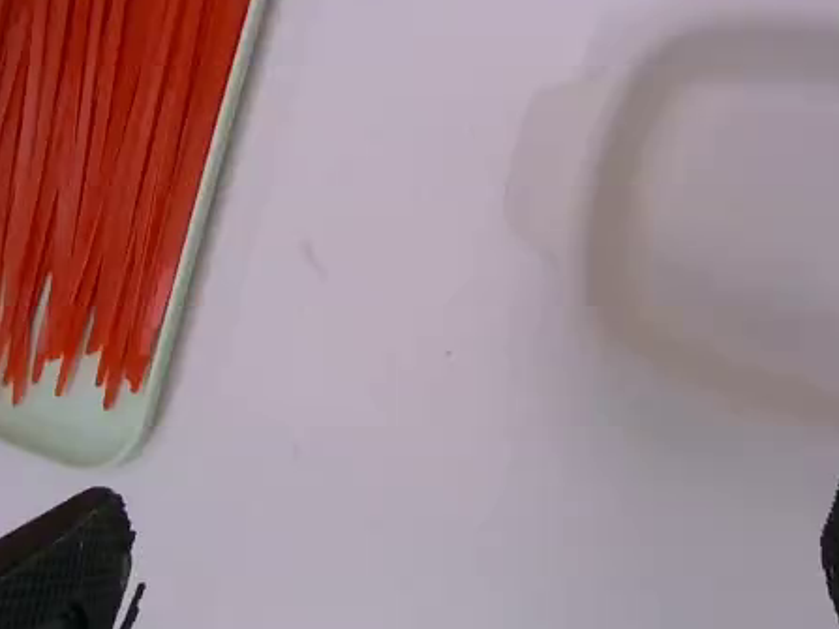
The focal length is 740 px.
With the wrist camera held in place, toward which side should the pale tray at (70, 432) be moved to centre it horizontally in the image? Right.
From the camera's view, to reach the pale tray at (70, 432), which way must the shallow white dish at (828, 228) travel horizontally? Left.
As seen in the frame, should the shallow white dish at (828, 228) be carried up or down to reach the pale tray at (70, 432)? Down.
